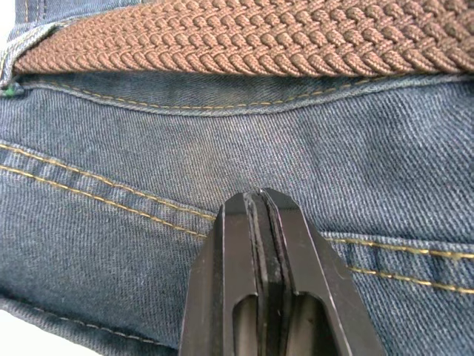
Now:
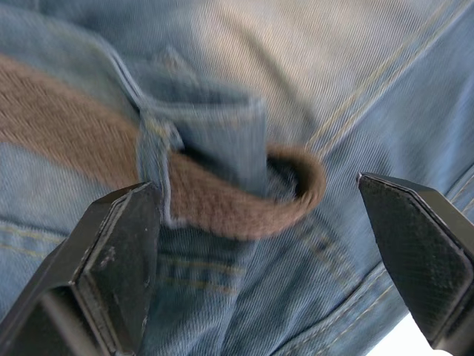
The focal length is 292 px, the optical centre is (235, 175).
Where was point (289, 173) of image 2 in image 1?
out of view
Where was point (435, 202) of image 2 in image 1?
on the gripper
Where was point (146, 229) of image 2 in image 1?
on the gripper
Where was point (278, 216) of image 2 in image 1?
out of view
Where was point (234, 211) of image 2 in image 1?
out of view
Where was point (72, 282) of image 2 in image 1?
on the gripper
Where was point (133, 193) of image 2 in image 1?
on the gripper
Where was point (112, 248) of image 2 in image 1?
on the gripper
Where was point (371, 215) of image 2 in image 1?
on the gripper
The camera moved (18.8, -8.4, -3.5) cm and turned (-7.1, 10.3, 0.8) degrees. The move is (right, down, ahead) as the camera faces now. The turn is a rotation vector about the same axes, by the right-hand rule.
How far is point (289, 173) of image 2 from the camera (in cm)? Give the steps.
Same point in image 1: out of view, so can't triangulate
Depth ≈ 11.1 cm
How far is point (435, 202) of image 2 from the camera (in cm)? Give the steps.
Same point in image 1: it moves with the camera, so can't triangulate
Depth ≈ 7.0 cm
